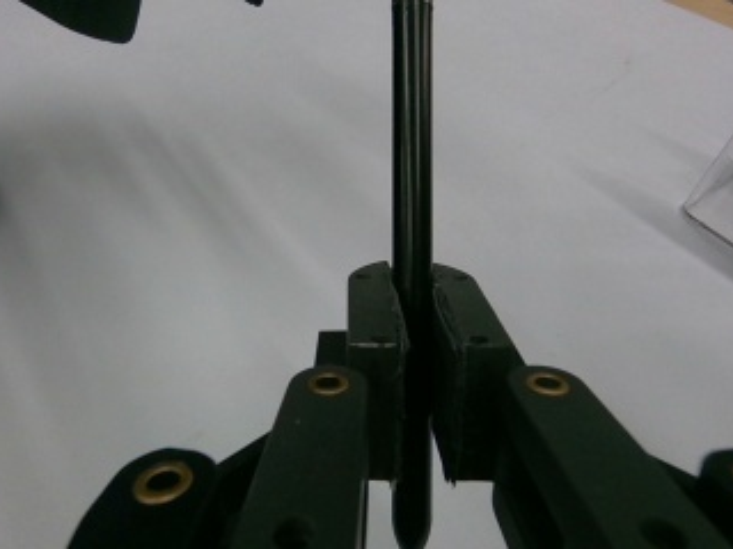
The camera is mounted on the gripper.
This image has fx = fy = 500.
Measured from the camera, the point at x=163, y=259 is 9 in away.
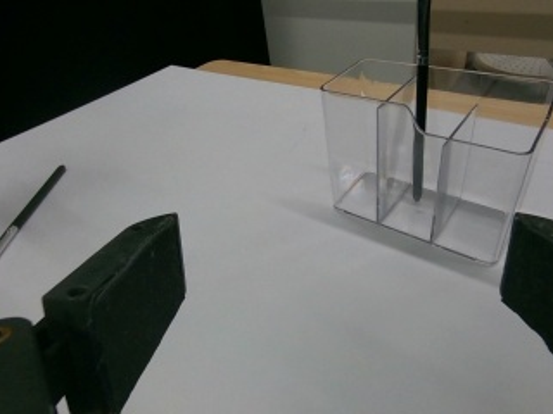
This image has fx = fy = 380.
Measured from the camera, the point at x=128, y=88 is 24 in away.
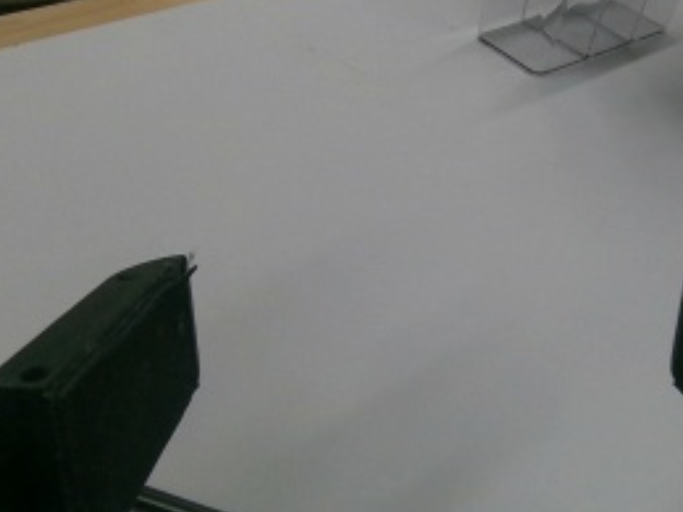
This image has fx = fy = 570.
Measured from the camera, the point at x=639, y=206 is 10 in away.
